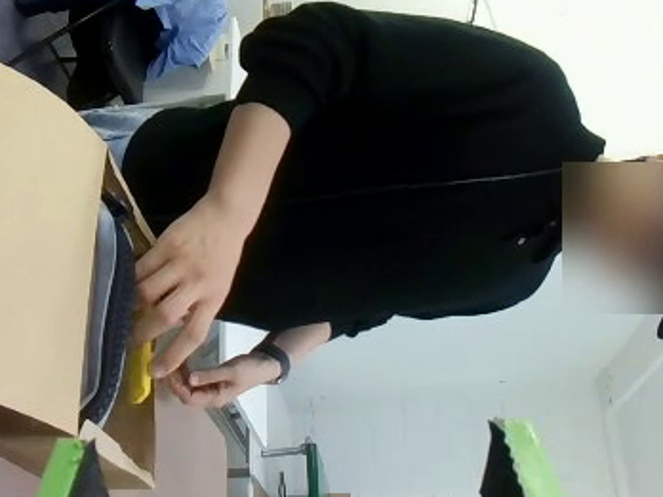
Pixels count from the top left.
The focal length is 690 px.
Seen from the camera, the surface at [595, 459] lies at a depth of 146.2 in.
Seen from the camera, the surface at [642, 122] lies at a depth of 131.7 in.
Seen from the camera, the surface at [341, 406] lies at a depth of 157.3 in.
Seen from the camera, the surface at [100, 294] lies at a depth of 20.0 in.
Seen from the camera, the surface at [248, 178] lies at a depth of 26.9 in.
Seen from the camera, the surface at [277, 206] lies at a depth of 32.9 in.
